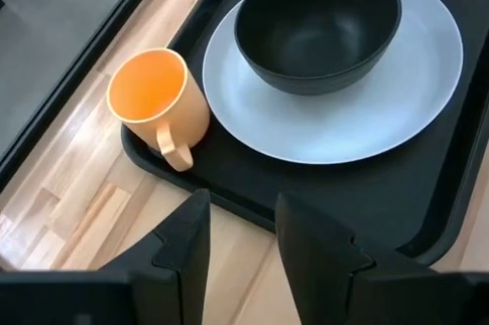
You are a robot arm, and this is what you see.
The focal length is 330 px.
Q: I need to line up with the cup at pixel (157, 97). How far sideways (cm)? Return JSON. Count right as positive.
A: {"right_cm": -7.4}
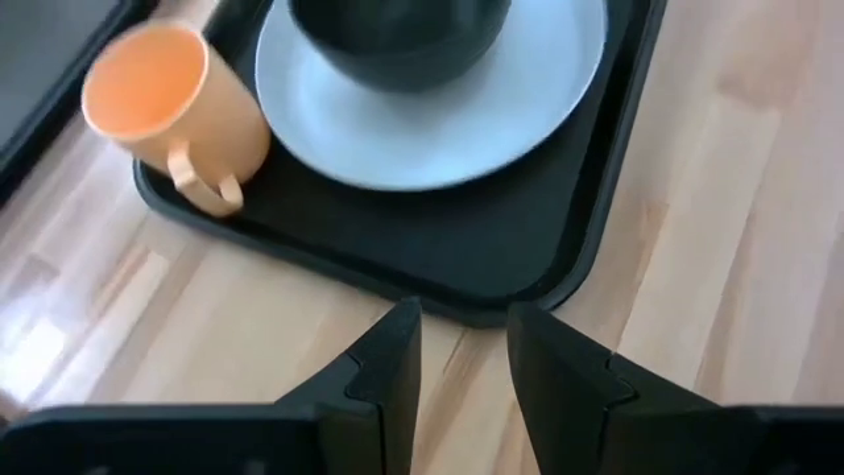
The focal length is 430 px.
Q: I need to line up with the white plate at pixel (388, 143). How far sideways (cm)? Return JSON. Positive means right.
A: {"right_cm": -3.8}
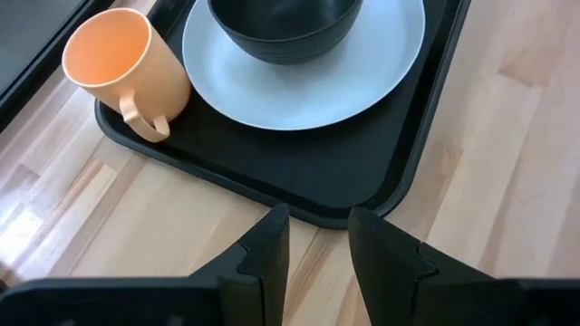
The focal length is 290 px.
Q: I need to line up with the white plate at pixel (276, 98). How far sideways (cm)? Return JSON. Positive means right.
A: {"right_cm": -2.8}
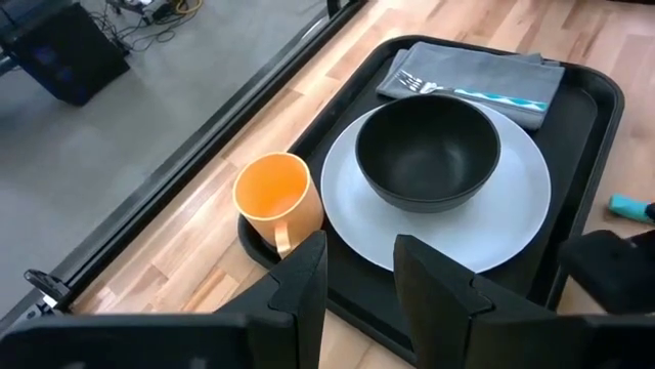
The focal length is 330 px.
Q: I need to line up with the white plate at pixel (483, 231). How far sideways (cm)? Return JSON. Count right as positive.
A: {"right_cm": 15.8}
